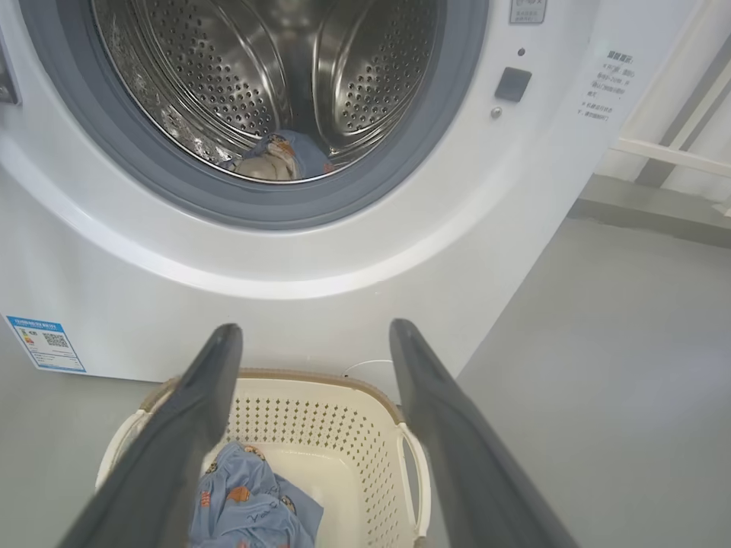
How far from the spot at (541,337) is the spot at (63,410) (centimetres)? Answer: 80.2
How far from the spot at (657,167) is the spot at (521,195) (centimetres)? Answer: 137.1
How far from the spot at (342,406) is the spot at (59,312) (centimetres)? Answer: 34.1
